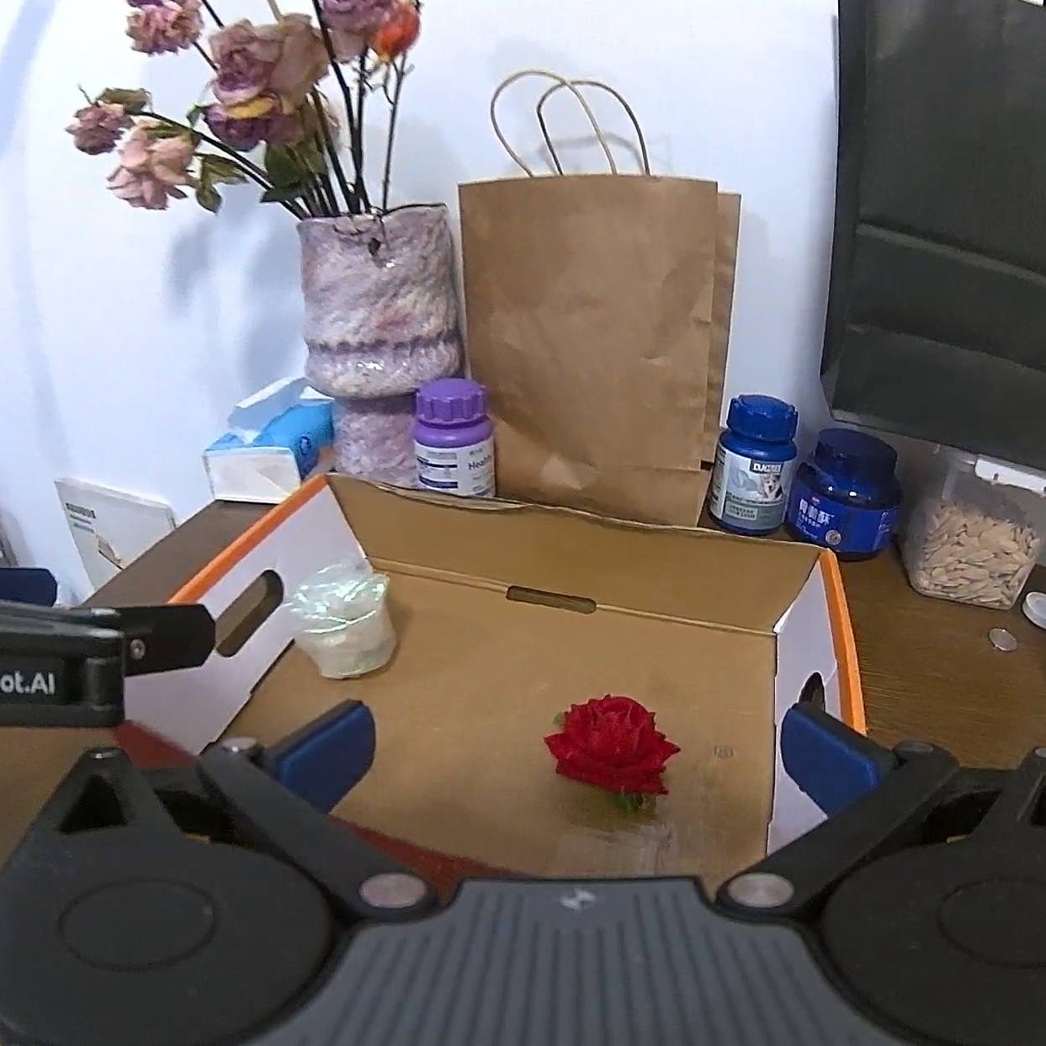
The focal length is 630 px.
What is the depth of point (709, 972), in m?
0.044
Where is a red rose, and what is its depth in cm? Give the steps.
Location: (608, 744)
Endpoints: (562, 727), (668, 759)
Size in pixels = √((668 - 562)² + (759 - 727)²) = 111 px
Physical size ≈ 5.0 cm
Distance = focal length · physical size / size in pixels = 630 · 5.0 / 111 = 28.4 cm
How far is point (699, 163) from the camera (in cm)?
40.0
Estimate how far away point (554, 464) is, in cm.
48.6
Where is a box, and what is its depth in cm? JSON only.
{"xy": [524, 614], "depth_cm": 38.7}
